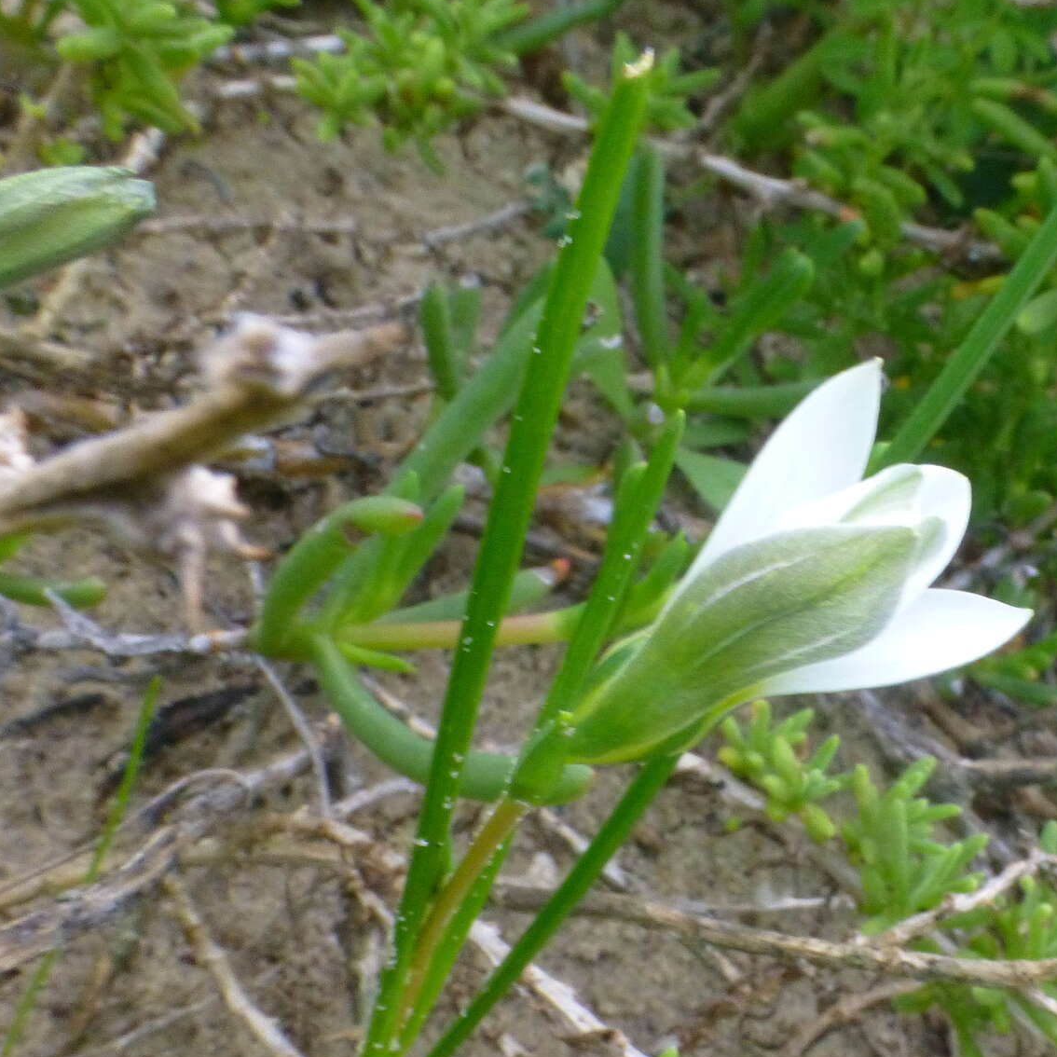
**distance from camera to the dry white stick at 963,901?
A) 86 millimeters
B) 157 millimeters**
B) 157 millimeters

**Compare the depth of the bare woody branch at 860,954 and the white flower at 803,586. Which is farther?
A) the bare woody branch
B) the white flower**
A) the bare woody branch

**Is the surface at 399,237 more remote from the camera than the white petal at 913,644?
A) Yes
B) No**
A) Yes

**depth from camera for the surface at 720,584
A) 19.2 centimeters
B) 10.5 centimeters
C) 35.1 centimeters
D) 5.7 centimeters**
B) 10.5 centimeters

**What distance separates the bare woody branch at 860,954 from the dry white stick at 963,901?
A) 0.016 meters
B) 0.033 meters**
A) 0.016 meters

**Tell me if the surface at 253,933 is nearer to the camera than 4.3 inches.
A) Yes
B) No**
B) No

